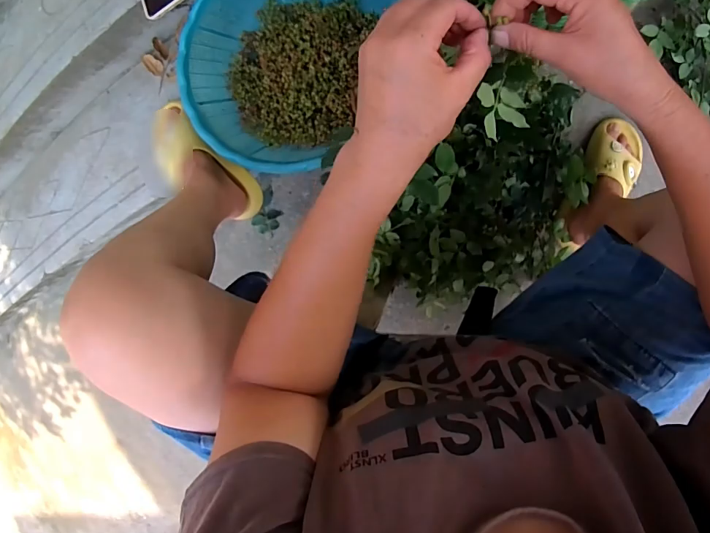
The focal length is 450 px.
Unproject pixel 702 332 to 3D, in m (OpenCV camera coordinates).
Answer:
(0.300, 0.054, 0.304)

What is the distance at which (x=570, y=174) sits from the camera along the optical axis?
2.231ft

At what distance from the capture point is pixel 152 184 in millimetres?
800

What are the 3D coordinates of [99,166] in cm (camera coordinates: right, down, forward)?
(-54.2, -21.4, 82.8)

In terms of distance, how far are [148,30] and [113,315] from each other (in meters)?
0.61

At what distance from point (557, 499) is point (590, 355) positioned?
0.674 feet

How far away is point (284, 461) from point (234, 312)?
0.18 meters

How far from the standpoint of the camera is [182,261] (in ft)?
1.35

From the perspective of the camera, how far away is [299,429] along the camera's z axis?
11.52 inches

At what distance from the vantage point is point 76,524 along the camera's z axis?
4.903ft

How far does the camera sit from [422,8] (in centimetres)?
23.8

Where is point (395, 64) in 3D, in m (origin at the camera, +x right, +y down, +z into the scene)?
(0.021, -0.117, 0.242)

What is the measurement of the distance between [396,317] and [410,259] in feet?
0.56

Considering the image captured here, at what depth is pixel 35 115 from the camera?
692 mm

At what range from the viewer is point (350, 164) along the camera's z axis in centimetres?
28.7

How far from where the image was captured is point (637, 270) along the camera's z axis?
36.8 cm

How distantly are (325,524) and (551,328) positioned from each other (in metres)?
0.33
